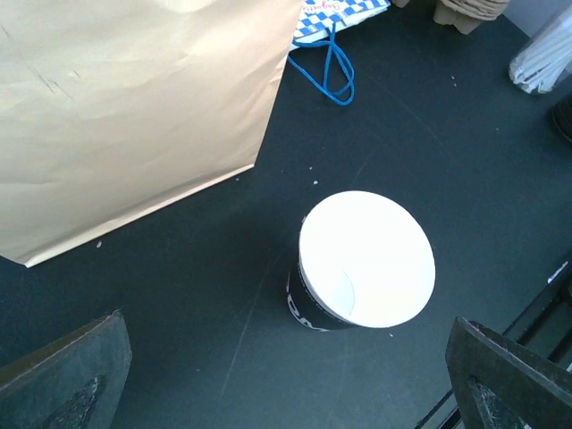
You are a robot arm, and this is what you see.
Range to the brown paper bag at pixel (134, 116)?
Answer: Roughly 6.4 inches.
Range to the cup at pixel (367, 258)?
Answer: Roughly 11.3 inches.
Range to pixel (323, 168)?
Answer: Roughly 14.7 inches.
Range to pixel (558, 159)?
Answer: Roughly 17.9 inches.
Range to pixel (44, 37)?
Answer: Roughly 4.0 inches.
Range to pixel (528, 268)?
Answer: Roughly 14.6 inches.
